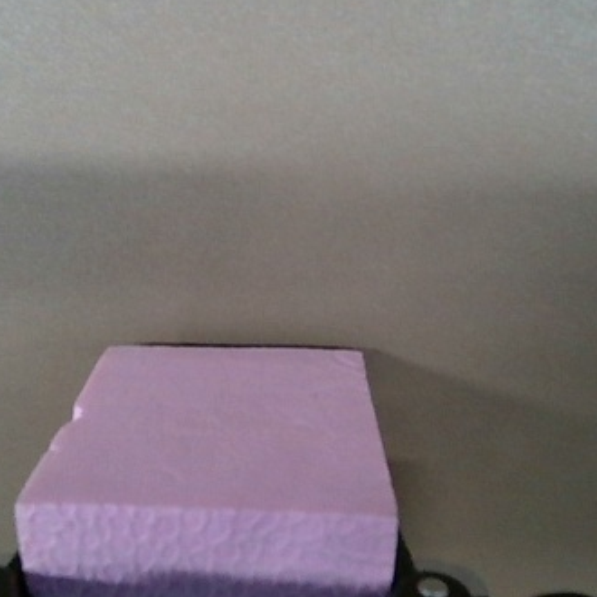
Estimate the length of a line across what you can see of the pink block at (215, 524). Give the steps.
True size ≈ 6.1 cm
Endpoints: (17, 524), (397, 524)
Size in the image = 397 − 17 = 380 px
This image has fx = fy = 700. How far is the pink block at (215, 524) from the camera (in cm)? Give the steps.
Distance from the camera = focal length × true size ÷ size in the image = 700 × 6.1 ÷ 380 = 11.2 cm
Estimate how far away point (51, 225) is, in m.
0.165
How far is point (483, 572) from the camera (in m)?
0.177
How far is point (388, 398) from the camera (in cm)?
16.7
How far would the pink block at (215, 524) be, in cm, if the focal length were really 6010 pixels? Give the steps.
Distance from the camera = focal length × true size ÷ size in the image = 6010 × 6.1 ÷ 380 = 96.5 cm
